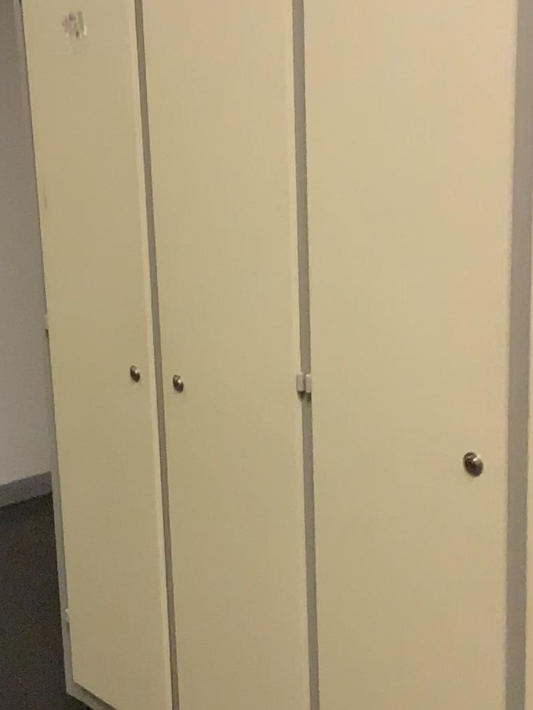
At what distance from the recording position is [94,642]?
2.46 metres

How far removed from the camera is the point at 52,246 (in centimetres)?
218

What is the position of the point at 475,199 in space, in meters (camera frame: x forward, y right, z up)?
(1.48, 0.28, 0.21)

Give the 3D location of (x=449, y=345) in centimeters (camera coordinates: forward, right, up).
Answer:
(156, 26, 1)

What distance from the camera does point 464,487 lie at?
159cm

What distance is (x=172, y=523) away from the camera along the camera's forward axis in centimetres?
216

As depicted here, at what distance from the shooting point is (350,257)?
1.67m

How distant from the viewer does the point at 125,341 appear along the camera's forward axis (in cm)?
217

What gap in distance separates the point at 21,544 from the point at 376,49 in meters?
2.54

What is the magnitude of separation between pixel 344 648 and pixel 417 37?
971 mm

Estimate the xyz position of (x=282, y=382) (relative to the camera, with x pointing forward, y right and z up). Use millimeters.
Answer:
(1830, 26, -45)

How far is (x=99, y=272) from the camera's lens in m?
2.16

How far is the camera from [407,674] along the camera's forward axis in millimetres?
1733

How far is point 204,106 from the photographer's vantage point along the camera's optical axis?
1852 mm
